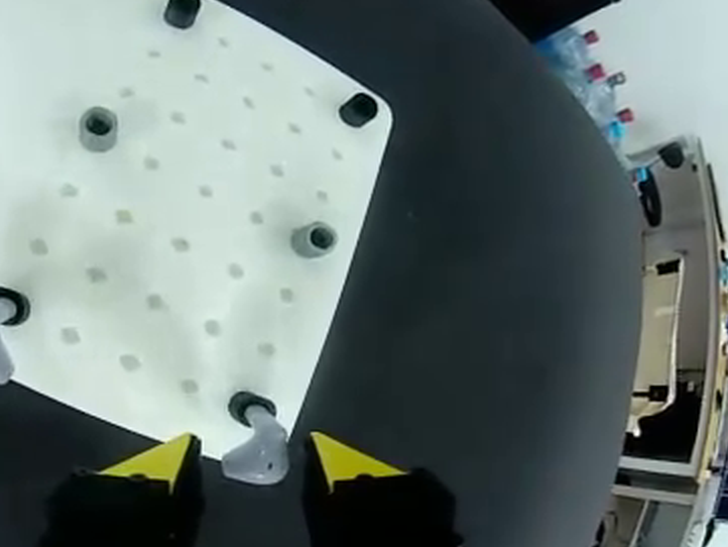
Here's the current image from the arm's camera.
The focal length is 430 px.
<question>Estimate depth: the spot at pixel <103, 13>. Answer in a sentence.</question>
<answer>Its depth is about 11.2 cm.</answer>
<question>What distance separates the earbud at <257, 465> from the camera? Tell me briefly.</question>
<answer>Looks like 9.7 cm.</answer>
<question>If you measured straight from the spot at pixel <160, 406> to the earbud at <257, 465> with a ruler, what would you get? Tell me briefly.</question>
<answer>4.0 cm or so.</answer>
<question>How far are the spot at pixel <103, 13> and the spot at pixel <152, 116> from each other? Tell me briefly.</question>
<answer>approx 5.0 cm</answer>
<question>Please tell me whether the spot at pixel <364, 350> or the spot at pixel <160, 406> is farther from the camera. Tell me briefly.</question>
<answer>the spot at pixel <364, 350></answer>
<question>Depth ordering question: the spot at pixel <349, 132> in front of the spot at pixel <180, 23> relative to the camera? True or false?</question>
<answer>false</answer>
